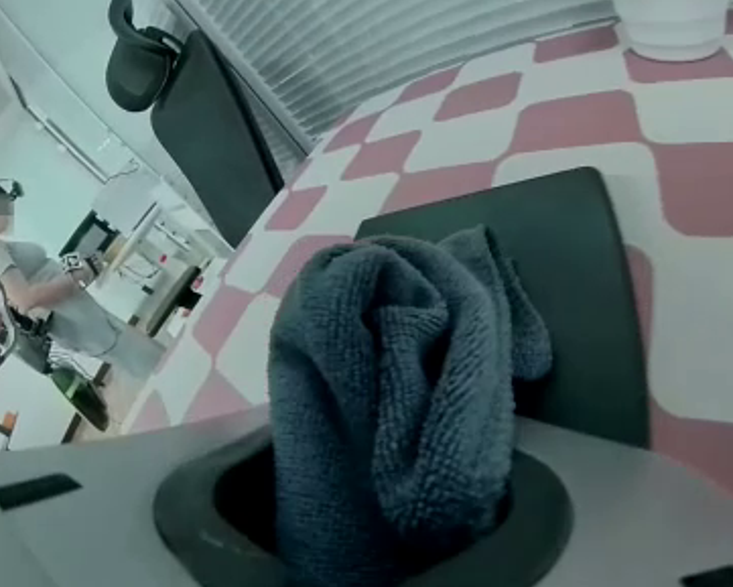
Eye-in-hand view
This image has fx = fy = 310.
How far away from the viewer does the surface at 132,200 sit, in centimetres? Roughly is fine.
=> About 127 centimetres
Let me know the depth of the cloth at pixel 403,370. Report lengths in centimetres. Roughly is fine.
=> About 7 centimetres
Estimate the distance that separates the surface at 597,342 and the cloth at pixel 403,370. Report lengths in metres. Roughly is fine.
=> About 0.08 metres
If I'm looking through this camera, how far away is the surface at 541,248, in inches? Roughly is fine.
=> About 5 inches
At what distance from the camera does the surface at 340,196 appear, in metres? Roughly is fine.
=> About 0.28 metres
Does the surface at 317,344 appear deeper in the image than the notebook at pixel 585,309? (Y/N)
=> N
